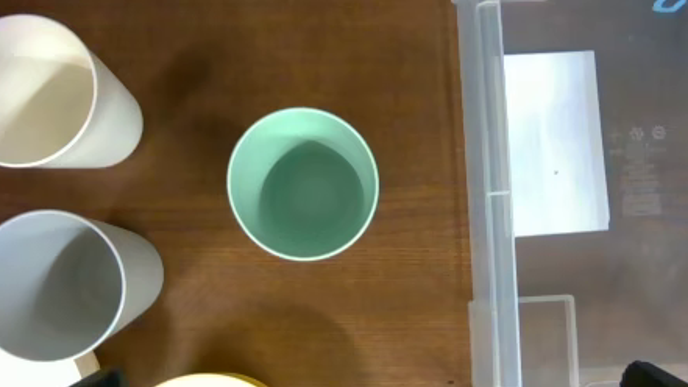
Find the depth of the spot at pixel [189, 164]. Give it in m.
0.349 m

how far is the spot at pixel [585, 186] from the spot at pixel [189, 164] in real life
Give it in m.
0.269 m

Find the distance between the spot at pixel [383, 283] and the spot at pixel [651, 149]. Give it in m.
0.207 m

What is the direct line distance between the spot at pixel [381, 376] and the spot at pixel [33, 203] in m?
0.258 m

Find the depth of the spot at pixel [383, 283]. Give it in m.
0.338 m

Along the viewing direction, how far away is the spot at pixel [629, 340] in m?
0.327 m

